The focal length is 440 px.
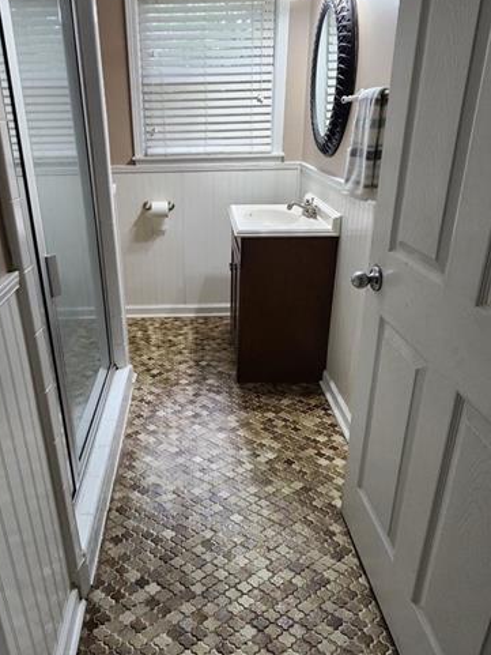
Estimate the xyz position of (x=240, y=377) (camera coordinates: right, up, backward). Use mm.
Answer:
(-45, -261, -2458)

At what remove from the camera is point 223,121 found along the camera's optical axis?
8.97ft

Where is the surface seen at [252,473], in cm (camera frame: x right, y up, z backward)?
(1, -59, -190)

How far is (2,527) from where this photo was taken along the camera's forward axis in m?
0.83

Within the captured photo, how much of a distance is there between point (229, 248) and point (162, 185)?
623 mm

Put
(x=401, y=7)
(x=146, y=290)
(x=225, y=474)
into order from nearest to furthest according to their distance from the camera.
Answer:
(x=401, y=7), (x=225, y=474), (x=146, y=290)

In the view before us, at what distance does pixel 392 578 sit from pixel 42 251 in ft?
4.36

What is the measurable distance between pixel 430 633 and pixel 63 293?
141 centimetres

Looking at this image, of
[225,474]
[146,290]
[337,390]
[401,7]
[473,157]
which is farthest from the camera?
[146,290]

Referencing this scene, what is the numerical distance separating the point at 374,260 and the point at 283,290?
38.4 inches

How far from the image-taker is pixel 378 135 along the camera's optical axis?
1515 millimetres

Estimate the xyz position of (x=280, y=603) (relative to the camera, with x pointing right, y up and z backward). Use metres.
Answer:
(0.09, -0.82, -1.45)

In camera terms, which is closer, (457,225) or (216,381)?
(457,225)

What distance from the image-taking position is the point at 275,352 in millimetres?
2400

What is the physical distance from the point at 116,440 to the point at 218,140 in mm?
1961

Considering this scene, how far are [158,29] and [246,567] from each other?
9.09 feet

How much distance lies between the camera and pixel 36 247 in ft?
3.81

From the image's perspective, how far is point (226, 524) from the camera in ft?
5.49

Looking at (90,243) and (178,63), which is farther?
(178,63)

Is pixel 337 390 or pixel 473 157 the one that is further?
pixel 337 390

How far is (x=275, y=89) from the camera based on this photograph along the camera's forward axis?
2667mm

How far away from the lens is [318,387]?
8.12 feet

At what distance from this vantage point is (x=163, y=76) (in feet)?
8.43
